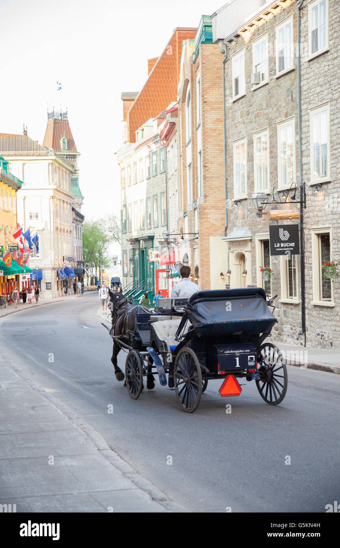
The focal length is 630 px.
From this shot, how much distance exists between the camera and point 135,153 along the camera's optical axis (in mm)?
53656

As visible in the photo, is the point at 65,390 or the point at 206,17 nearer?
the point at 65,390

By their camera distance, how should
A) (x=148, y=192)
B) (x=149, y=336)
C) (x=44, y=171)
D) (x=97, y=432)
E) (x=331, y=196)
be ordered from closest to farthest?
(x=97, y=432) < (x=149, y=336) < (x=331, y=196) < (x=148, y=192) < (x=44, y=171)

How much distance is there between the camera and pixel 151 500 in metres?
5.12

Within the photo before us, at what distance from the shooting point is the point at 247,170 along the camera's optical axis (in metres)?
21.9

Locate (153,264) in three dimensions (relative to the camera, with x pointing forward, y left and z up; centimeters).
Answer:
(4819, 129, 71)

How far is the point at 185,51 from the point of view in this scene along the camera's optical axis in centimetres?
2955

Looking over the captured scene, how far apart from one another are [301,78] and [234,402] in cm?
1156

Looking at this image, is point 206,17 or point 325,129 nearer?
point 325,129

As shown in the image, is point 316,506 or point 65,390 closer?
point 316,506

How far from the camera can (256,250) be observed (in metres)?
21.3

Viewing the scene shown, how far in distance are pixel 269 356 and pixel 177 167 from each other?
28.3m

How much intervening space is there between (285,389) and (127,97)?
2097 inches

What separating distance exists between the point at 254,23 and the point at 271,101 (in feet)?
9.63

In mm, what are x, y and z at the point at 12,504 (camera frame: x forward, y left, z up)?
(5129, 1293, -1883)

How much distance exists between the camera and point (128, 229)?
191 feet

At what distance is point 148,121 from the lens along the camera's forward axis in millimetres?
52531

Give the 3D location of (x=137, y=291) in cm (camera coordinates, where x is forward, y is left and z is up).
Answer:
(4619, 243, -132)

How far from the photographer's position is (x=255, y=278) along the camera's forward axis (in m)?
22.0

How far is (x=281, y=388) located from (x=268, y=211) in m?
11.0

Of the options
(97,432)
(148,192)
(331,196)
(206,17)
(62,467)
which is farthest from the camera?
(148,192)

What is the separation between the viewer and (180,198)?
3372 cm

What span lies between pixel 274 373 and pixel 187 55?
22416 millimetres
